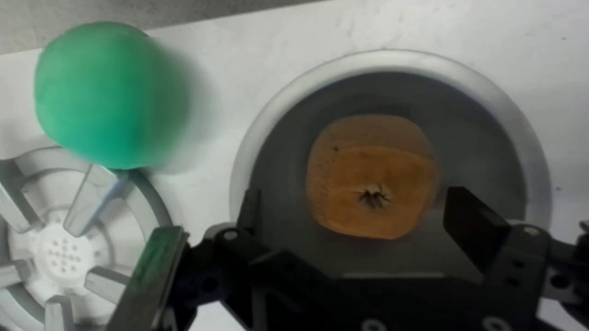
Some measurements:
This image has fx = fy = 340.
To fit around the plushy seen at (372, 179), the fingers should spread 6.8 cm.
